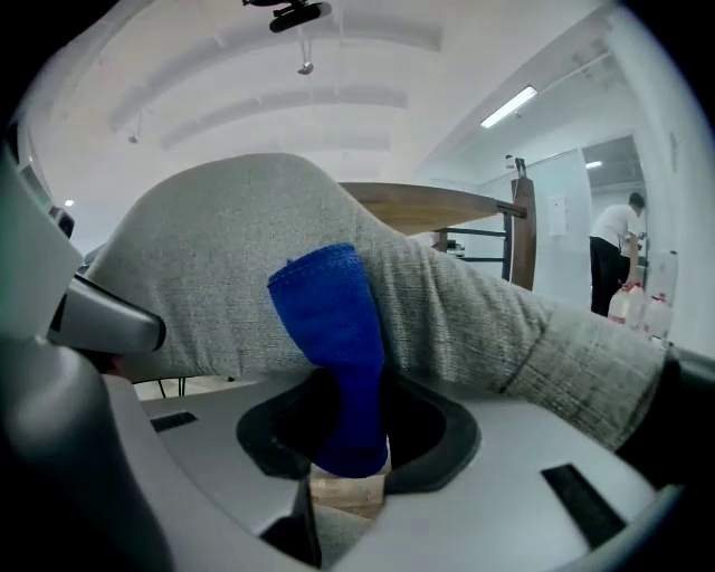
Measured from the camera, the surface at (258, 273) is 0.137 m away.
Checking the surface at (418, 141) against the surface at (390, 206), the one with less depth is the surface at (390, 206).
A string stretched from the surface at (457, 230) to the surface at (205, 289) would measure 1.140 m.
The scene depth at the surface at (457, 230) is 0.919 m.
Between the surface at (379, 201) and the surface at (482, 217), the one closer to the camera is the surface at (379, 201).
The direct distance between the surface at (379, 201) and the surface at (390, 206) works out to 0.018 m.
